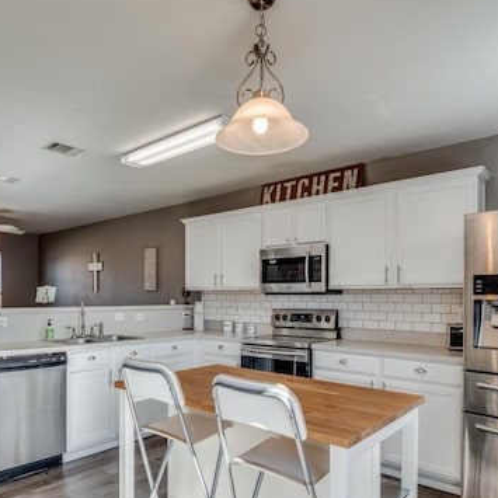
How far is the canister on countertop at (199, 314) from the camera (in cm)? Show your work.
Edges: (198, 301), (198, 332)
Real size ≈ 37.0 cm
Size in pixels = 332 - 301 = 31 px
Focal length ≈ 440 px
Depth = focal length * real size / size in pixels = 440 * 37.0 / 31 = 525.2 cm
